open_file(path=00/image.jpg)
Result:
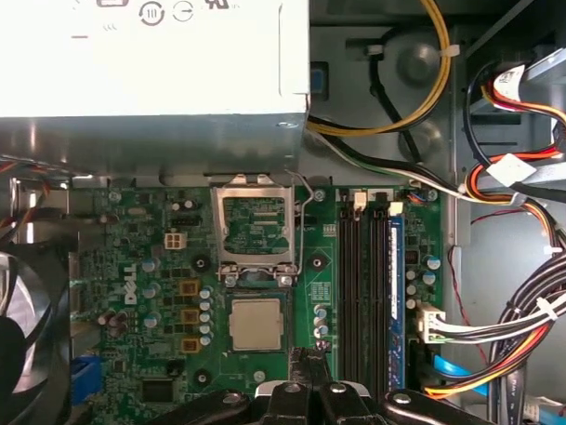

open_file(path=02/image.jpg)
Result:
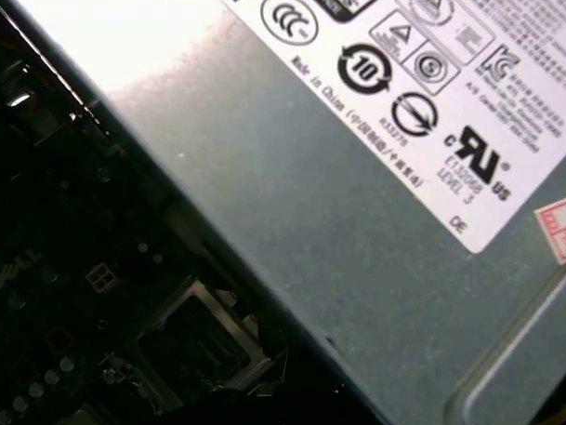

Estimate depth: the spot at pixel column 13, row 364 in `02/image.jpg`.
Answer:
15.6 cm.
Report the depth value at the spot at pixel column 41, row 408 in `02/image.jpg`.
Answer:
15.3 cm.
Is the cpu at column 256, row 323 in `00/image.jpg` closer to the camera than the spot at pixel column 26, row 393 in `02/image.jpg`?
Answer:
No.
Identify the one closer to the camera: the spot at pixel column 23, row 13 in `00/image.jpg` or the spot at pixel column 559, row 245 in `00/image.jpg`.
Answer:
The spot at pixel column 23, row 13 in `00/image.jpg`.
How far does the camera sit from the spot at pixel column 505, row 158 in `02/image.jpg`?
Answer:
4.5 cm.
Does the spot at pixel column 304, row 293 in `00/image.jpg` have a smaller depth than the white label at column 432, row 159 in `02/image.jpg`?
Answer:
No.
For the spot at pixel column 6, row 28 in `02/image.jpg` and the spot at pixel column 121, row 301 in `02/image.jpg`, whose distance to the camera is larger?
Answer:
The spot at pixel column 121, row 301 in `02/image.jpg`.
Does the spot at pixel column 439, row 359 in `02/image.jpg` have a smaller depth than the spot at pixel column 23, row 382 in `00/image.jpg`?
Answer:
Yes.
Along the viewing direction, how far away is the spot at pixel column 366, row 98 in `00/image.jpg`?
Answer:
24.7 cm.
